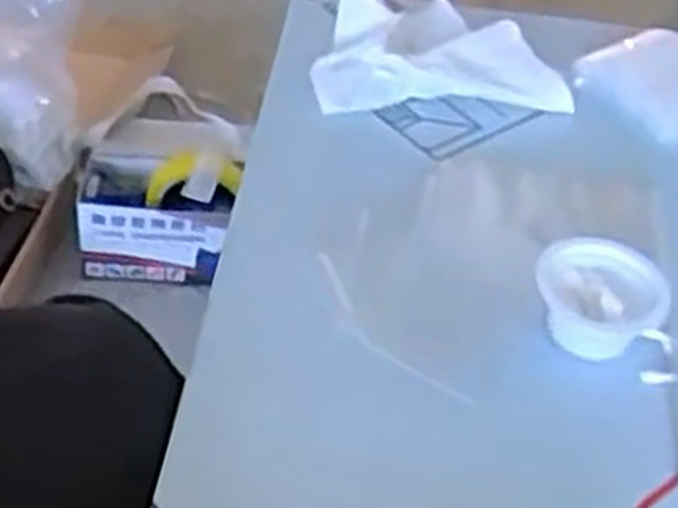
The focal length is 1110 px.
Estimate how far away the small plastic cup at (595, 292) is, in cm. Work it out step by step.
Opposite edges: (538, 292), (671, 292)
Physical size ~ 5.7 cm
Size in the image = 671 - 538 = 133 px
Distance = focal length * physical size / size in the image = 1110 * 5.7 / 133 = 47.6 cm
